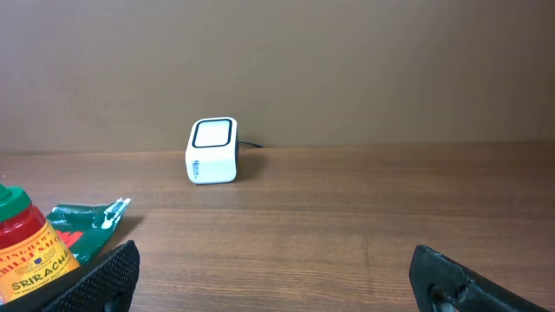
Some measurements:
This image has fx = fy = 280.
**Is it left or right that the green packet near (x=83, y=224) needs to move in order to be horizontally centred in the image?**
right

**gripper needs to line up with the bottle near (x=37, y=259) — move left or right?**
left

**So if the arm pushes the gripper 0.06 meters forward, do the fingertips end up past the bottle near (x=37, y=259) or not? (Y/N)**
N

